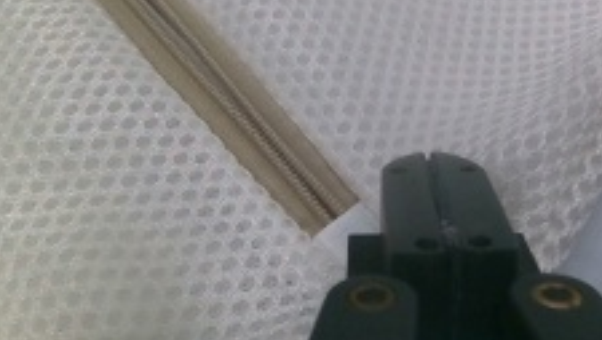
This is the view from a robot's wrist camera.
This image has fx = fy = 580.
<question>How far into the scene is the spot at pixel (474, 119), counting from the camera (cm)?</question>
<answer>about 11.1 cm</answer>
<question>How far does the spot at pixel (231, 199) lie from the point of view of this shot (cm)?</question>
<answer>about 10.3 cm</answer>
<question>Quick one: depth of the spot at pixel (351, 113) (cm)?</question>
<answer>about 11.3 cm</answer>
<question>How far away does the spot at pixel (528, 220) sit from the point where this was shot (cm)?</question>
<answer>about 9.3 cm</answer>
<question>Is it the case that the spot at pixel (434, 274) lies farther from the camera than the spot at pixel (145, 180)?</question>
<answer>no</answer>
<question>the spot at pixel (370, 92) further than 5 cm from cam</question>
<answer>yes</answer>
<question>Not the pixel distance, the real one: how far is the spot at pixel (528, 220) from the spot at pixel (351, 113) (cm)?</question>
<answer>about 3.9 cm</answer>
